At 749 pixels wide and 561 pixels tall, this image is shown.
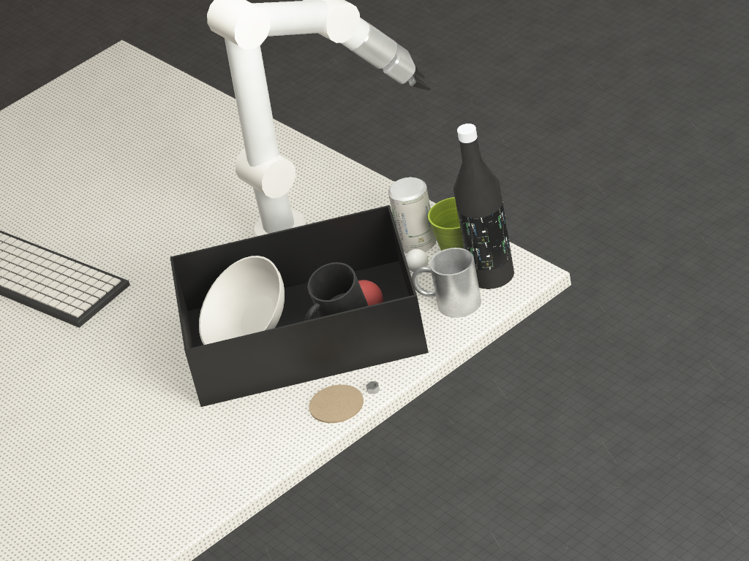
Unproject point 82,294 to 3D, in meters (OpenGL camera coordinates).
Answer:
(-0.509, -0.024, -3.913)

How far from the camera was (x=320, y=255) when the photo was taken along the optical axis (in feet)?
12.535

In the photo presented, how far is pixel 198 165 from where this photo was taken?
4.194 m

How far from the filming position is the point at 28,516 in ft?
11.497

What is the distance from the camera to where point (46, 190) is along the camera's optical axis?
165.93 inches

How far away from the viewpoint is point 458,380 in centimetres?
481.7

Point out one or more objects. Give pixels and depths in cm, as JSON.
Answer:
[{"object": "nut", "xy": [372, 387], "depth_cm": 360.8}, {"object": "can", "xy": [412, 214], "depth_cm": 380.9}]

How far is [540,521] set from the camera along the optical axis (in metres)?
4.441

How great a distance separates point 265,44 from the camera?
6.034 meters

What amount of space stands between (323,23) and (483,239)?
1.578 feet

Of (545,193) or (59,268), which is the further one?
(545,193)

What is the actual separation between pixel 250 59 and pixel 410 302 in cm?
49.6

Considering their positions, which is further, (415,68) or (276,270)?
(415,68)

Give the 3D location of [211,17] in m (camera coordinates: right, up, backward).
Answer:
(-0.268, 0.432, -3.694)

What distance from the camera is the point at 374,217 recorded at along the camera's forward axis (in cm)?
379.2

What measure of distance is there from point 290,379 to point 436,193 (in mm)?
1790

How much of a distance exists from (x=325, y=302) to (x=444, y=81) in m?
2.222
